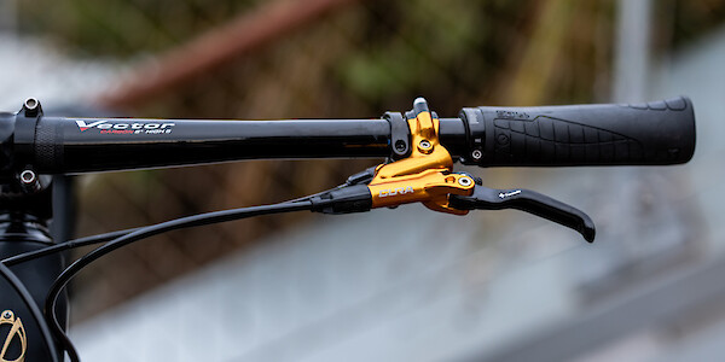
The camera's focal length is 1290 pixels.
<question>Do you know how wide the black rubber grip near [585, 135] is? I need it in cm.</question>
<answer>Approx. 3.4 cm.</answer>
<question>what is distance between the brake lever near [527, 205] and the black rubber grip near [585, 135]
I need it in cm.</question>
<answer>Approx. 6.1 cm.</answer>
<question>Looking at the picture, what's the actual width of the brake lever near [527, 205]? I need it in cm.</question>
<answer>Approx. 1.3 cm.</answer>
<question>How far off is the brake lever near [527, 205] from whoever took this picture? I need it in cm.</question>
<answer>Approx. 73.8 cm.</answer>
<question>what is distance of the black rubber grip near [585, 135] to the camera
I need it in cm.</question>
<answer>Approx. 76.3 cm.</answer>
